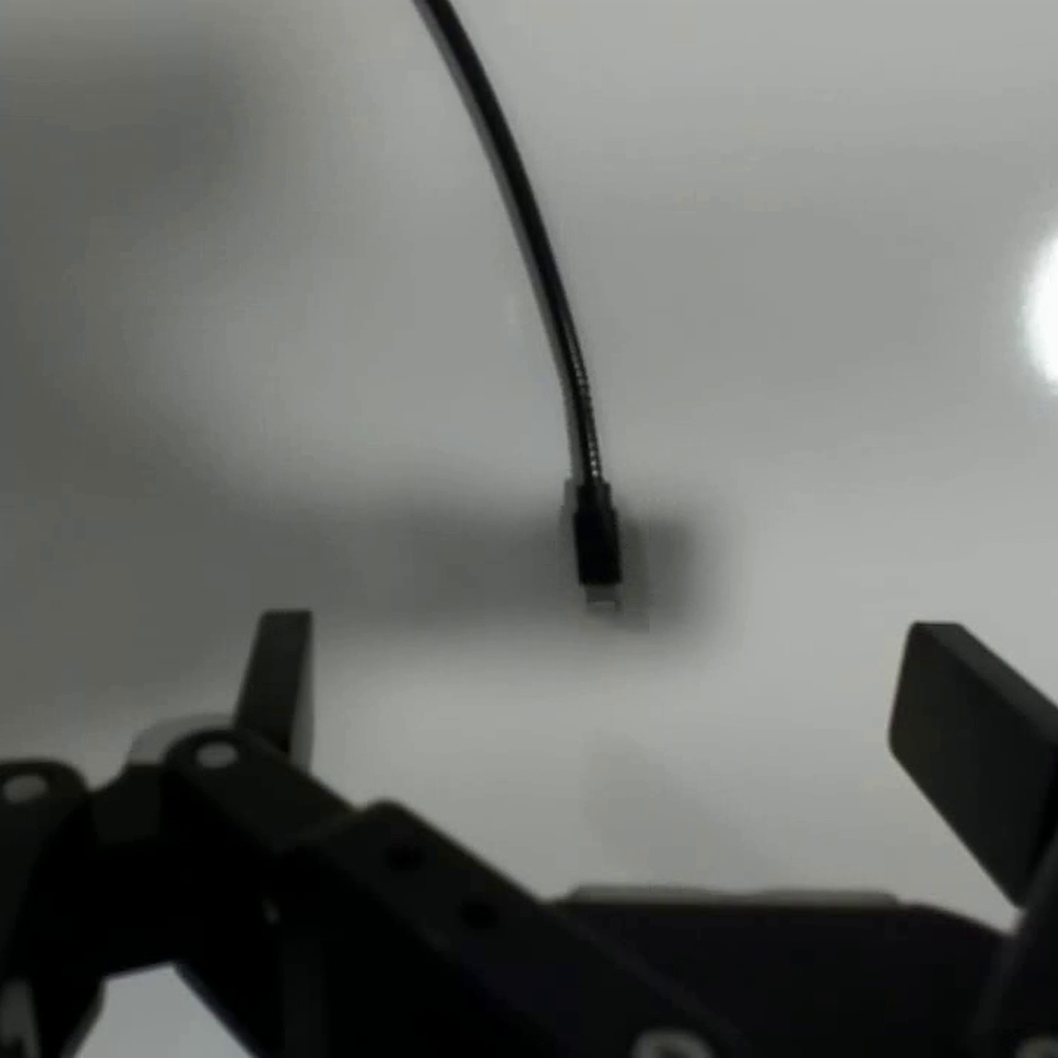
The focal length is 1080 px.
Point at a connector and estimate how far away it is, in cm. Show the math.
Position in the image: (594, 516)
Edges: (593, 481), (602, 606)
Size in the image = sqrt((602 - 593)**2 + (606 - 481)**2) = 125 px
True size ~ 2.5 cm
Depth = focal length * true size / size in the image = 1080 * 2.5 / 125 = 21.6 cm
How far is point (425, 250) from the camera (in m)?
0.203
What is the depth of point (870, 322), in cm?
19.9
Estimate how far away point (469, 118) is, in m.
0.195
